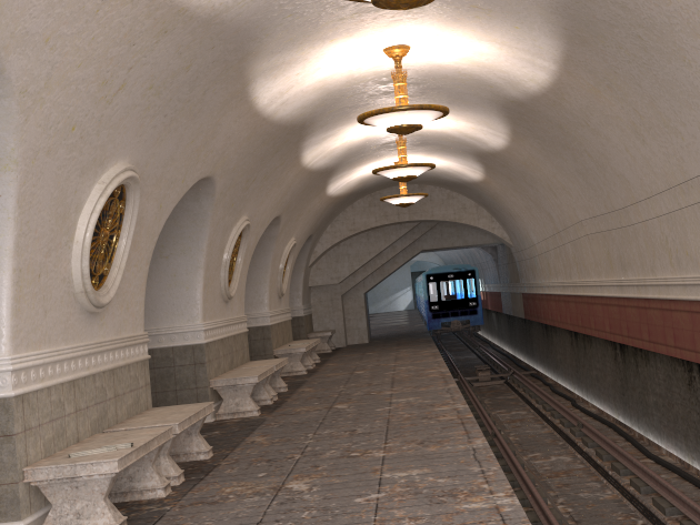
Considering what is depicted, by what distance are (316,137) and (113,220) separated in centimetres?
617

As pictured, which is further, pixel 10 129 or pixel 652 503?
pixel 652 503

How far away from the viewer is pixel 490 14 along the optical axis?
913cm

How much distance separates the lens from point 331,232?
25.0 m

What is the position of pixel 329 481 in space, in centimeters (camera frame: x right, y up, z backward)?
(-15, -167, -764)

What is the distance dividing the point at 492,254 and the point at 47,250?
25.2m

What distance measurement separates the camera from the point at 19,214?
647cm

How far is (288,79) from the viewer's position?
1042cm

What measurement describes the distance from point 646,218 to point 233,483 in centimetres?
601

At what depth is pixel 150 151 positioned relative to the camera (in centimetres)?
862

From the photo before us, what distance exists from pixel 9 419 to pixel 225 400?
20.4 ft

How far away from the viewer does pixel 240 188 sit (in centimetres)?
1286

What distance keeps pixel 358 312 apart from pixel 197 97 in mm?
18913

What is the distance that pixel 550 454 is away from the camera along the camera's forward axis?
13.9 metres

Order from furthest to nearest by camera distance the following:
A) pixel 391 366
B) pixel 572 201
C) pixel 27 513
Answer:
pixel 391 366
pixel 572 201
pixel 27 513

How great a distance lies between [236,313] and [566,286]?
667 centimetres

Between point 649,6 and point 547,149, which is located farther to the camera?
point 547,149

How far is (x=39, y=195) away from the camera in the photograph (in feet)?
22.0

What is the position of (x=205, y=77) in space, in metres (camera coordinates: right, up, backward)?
(-1.24, 1.60, -8.54)

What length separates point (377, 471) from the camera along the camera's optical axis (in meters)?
7.82

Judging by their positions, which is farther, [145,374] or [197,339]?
[197,339]

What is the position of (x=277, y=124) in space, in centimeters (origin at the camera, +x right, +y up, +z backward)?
(-87, 167, -1195)

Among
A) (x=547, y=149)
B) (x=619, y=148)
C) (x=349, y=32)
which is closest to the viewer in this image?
(x=349, y=32)
